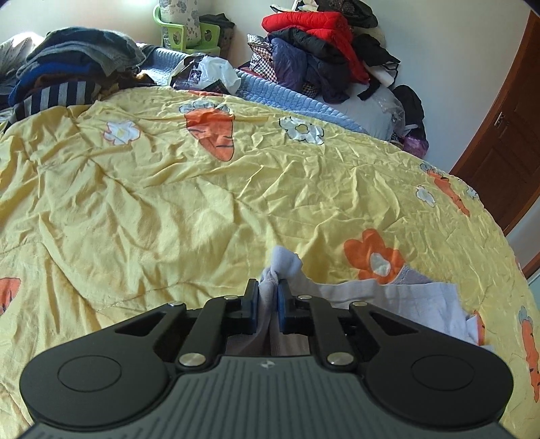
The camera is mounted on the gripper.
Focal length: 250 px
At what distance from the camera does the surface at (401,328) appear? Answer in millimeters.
71 mm
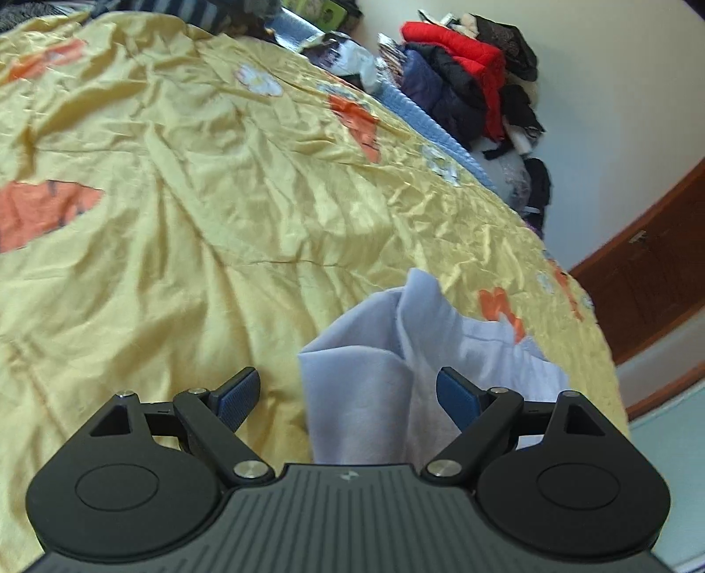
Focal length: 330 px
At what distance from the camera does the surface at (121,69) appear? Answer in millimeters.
181 mm
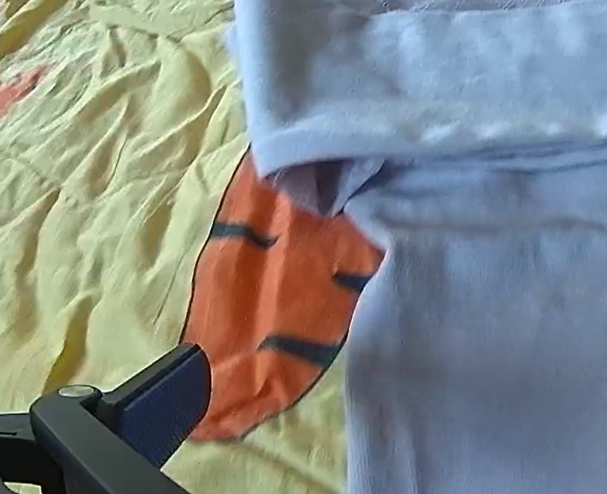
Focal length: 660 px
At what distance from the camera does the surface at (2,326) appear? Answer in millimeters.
232 mm
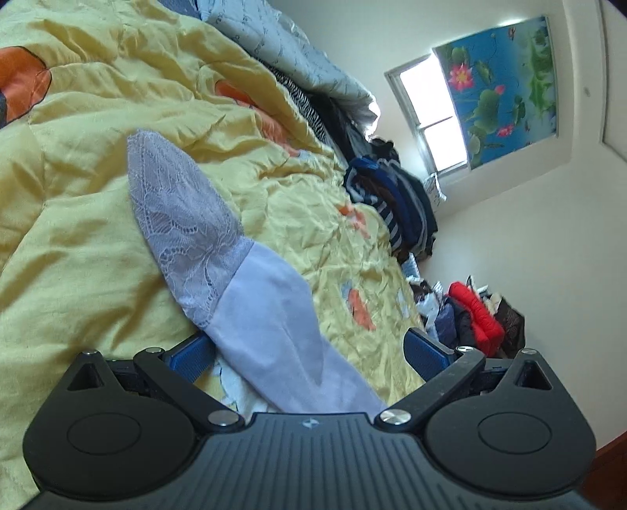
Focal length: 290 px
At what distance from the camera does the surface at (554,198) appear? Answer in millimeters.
2136 mm
